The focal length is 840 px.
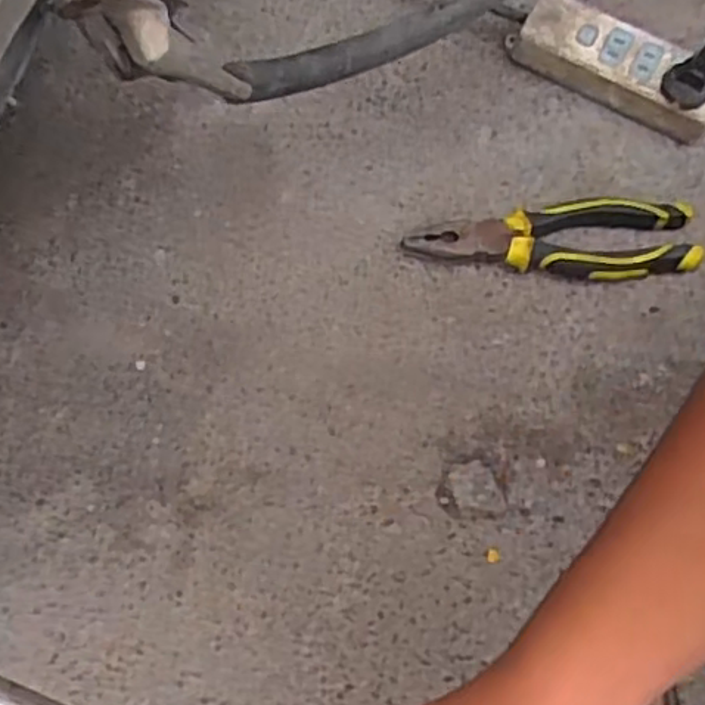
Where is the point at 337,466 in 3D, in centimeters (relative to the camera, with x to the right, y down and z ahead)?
(-1.0, 7.1, 52.8)

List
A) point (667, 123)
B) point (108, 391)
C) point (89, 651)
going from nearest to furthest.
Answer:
point (89, 651) < point (108, 391) < point (667, 123)

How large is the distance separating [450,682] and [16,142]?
472mm

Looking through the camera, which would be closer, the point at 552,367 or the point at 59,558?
the point at 59,558

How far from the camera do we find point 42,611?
1.602ft

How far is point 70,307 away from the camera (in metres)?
0.564

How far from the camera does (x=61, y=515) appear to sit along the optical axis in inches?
20.05

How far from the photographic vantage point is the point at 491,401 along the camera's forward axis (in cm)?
54.6

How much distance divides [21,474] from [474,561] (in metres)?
0.281

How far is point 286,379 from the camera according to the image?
0.546 meters

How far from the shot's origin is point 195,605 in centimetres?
49.4

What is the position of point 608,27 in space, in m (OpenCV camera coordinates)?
(0.187, -0.238, 0.609)

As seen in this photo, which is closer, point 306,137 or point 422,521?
point 422,521

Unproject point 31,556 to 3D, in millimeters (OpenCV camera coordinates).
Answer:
(-190, 121, 499)

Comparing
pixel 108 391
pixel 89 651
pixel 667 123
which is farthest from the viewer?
pixel 667 123

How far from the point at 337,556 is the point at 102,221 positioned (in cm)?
28.4

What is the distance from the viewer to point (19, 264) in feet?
1.881

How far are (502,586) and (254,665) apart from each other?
151 mm

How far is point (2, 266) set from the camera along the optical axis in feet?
1.876

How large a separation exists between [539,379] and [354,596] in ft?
0.597

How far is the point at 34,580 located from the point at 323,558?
0.170 m

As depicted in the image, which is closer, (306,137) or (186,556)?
(186,556)

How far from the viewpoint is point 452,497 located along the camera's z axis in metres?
0.511
